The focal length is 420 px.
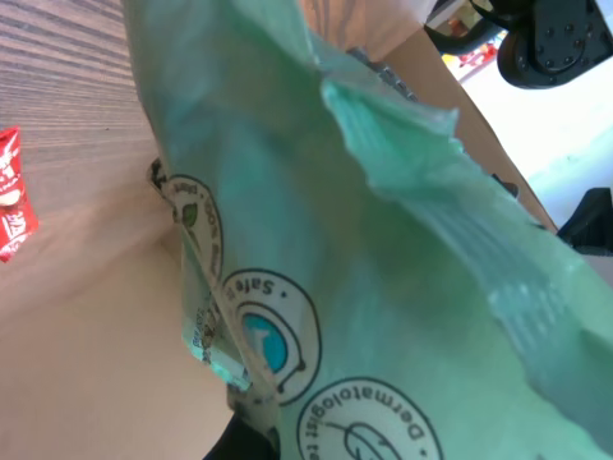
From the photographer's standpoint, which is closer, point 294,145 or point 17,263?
point 294,145

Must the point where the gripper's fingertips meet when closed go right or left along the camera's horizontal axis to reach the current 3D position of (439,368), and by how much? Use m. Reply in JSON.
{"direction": "right", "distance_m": 0.021}

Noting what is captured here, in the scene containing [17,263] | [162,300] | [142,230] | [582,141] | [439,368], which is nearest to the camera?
[439,368]

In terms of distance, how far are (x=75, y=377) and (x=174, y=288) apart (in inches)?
14.50

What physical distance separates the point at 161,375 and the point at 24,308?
1.062 feet

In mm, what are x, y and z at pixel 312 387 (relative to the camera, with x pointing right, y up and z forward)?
(1, -25, 66)

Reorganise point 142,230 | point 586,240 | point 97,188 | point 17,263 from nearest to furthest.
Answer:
1. point 97,188
2. point 17,263
3. point 586,240
4. point 142,230

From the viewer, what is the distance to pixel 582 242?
38.2cm

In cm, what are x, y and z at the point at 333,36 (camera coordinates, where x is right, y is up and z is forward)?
(2.7, 19.0, 40.6)

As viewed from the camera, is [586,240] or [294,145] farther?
[586,240]

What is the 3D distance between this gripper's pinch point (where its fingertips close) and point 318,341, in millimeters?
32

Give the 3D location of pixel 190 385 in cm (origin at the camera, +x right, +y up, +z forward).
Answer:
(-23.9, -32.0, 85.0)

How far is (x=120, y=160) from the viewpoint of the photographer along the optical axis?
29.2 centimetres

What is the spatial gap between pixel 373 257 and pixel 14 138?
0.160 m

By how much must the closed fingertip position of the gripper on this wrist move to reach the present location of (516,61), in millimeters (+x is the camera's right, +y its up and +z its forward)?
(181, 178, 259)

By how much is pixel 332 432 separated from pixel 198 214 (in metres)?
0.045

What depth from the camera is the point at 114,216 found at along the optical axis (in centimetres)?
43.4

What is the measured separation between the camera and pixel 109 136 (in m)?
0.241

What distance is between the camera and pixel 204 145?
0.079m

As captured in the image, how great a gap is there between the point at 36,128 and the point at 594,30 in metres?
0.385

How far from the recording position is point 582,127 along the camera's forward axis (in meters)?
2.169

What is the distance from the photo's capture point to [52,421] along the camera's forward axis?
22.85 inches

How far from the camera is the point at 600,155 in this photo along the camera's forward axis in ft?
7.344

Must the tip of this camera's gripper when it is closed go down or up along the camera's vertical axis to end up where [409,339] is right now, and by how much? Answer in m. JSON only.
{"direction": "up", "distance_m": 0.018}

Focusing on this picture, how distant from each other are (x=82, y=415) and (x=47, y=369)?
87 mm

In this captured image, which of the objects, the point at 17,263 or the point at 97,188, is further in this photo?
the point at 17,263

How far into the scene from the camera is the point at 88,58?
0.526 feet
